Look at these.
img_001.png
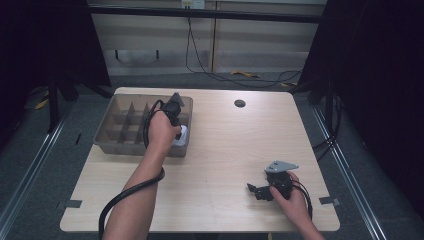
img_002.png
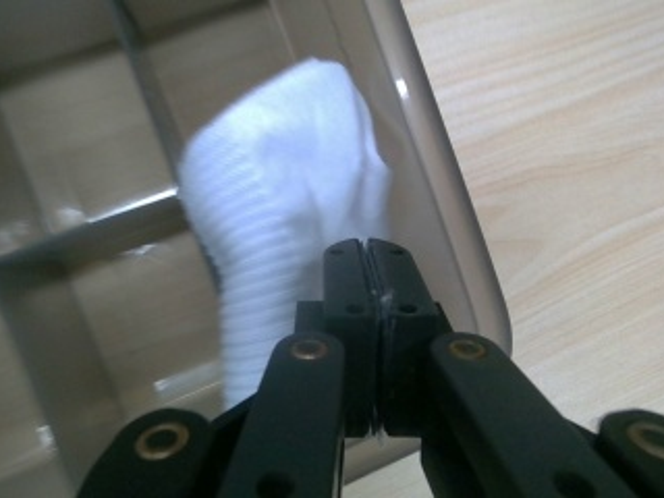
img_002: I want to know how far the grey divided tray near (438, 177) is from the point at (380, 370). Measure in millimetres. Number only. 51
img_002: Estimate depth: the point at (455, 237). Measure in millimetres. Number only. 110
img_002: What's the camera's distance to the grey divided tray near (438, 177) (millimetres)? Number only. 110
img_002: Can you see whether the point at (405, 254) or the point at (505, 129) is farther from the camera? point at (505, 129)
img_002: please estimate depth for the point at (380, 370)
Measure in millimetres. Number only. 81
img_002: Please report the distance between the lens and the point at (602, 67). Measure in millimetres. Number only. 207
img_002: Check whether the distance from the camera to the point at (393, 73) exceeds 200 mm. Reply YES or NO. NO
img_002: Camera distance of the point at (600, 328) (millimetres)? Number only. 208
